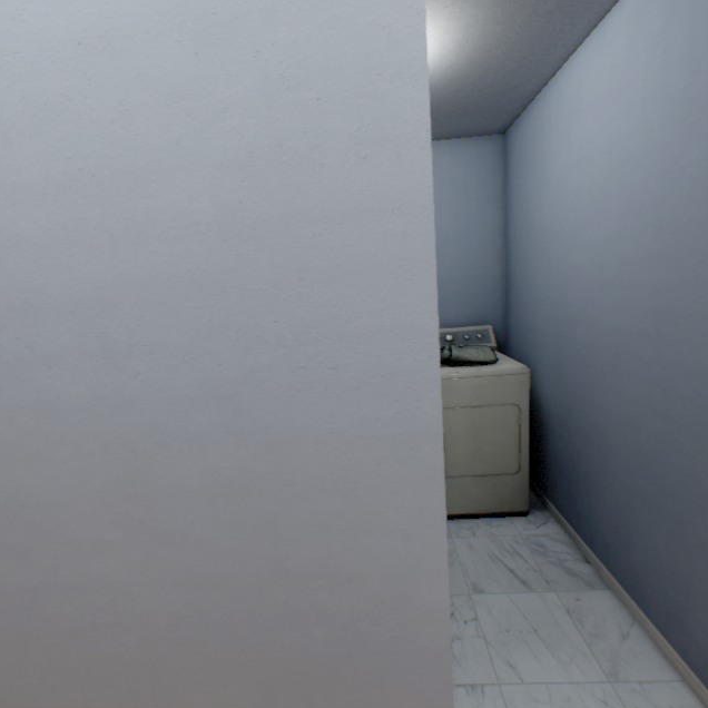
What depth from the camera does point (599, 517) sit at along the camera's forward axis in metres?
1.74

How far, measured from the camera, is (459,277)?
9.04ft

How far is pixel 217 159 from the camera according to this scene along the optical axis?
1.91ft

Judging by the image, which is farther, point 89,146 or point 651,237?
point 651,237

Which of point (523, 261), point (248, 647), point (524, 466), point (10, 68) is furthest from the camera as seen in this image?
point (523, 261)

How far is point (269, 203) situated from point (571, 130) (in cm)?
187

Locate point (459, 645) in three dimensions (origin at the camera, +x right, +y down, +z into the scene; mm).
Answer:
(440, 1220, 1490)

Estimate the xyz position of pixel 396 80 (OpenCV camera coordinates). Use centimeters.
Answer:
(7, -42, 55)

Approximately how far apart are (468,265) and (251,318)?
244cm

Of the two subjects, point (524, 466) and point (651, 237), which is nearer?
point (651, 237)

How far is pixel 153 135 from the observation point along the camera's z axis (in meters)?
0.58

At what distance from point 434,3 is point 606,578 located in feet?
8.46

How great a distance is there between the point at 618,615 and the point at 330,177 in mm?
2113

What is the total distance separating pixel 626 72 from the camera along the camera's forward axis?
1.37 metres

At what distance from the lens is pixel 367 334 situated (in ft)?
2.04

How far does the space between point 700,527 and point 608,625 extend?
26.8 inches

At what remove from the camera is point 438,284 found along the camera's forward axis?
2.77 m

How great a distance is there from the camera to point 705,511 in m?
1.16

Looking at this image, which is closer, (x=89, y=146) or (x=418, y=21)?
(x=418, y=21)

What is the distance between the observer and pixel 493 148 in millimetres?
2581

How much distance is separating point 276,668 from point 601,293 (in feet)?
5.91

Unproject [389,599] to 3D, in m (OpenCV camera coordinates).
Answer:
(0.07, 0.49, 0.72)

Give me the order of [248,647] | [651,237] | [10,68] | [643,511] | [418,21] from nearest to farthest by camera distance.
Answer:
[418,21] → [10,68] → [248,647] → [651,237] → [643,511]
